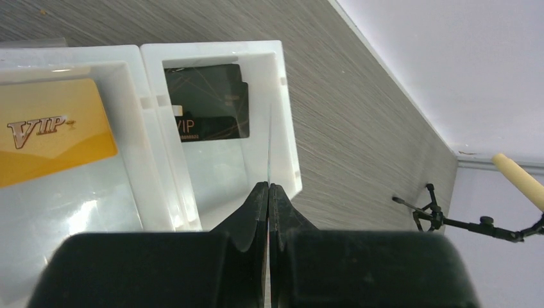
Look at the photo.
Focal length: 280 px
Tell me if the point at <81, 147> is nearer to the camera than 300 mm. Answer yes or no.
yes

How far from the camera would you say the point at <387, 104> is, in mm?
537 mm from the camera.

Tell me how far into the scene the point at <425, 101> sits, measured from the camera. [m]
It's roughly 0.611 m from the lens.

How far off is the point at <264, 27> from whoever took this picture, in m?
0.325 m.

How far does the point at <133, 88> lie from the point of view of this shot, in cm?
Roughly 16.6 cm from the viewpoint.

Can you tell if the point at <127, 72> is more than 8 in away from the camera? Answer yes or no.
no

